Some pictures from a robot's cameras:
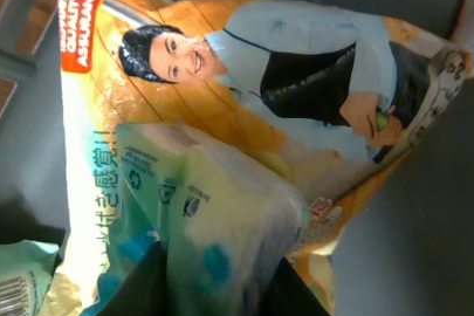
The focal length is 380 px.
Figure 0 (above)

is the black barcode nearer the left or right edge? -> left
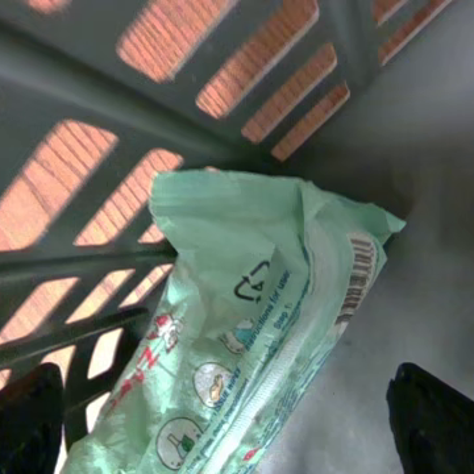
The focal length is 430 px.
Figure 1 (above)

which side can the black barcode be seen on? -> right
